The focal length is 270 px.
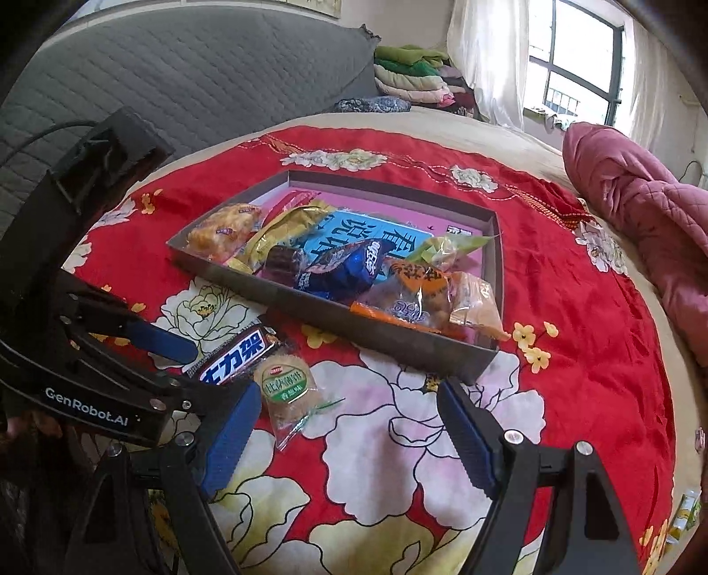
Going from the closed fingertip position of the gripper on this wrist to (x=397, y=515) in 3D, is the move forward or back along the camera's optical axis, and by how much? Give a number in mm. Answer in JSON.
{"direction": "back", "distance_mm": 26}

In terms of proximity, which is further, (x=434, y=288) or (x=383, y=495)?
(x=434, y=288)

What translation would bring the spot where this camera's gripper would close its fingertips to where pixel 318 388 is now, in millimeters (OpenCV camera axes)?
(-21, 12, 32)

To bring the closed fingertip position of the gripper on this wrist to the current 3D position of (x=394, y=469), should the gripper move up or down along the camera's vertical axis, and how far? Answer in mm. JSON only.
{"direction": "down", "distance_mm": 48}

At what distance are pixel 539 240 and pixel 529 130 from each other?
260.7cm

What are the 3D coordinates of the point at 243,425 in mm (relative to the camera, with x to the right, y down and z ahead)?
(-41, 44, 90)

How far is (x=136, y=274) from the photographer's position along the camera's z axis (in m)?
0.220

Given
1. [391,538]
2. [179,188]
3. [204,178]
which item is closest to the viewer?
[391,538]

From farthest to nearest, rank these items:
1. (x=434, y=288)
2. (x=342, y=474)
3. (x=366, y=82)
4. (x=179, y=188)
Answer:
(x=366, y=82) > (x=179, y=188) > (x=434, y=288) > (x=342, y=474)

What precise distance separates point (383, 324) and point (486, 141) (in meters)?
0.957

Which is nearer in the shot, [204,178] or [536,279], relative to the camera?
[536,279]

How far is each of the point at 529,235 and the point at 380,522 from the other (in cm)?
35.6

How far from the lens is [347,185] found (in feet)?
1.127

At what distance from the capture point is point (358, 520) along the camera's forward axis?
10.2cm

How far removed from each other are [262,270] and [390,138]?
1.732 ft

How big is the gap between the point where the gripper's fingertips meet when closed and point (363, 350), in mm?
51

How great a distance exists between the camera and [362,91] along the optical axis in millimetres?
1224

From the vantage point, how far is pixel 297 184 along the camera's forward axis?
1.203 feet

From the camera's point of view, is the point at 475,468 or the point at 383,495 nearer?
the point at 475,468

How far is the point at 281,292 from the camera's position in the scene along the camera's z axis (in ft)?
0.591

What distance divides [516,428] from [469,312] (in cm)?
7.9

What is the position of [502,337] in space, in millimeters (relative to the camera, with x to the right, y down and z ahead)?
(89, 16, 142)

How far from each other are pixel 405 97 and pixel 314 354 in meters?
1.873

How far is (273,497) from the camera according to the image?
0.357 feet

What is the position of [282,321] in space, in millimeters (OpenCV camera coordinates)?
(-50, 9, 196)

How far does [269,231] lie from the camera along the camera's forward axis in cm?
23.0

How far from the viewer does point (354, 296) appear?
6.57 inches
